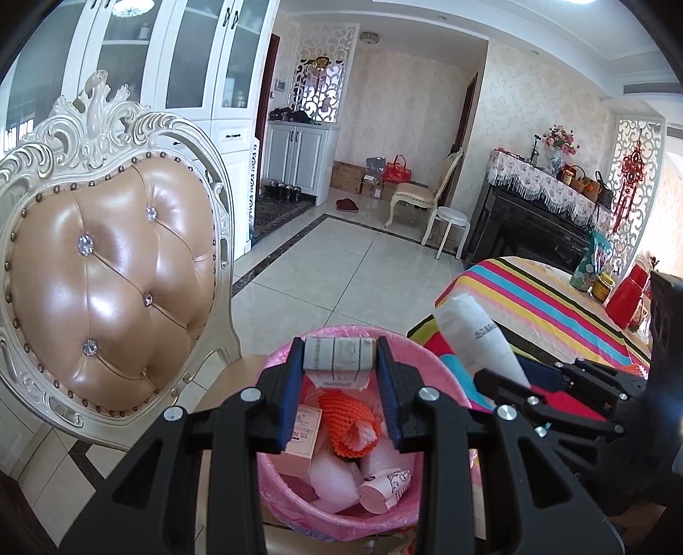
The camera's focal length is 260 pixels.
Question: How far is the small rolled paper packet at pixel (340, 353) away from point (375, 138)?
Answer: 4.201 m

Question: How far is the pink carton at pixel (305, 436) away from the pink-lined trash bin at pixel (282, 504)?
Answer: 0.135 m

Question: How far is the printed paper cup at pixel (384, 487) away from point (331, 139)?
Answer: 3.173 m

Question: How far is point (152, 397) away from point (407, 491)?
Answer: 0.441 m

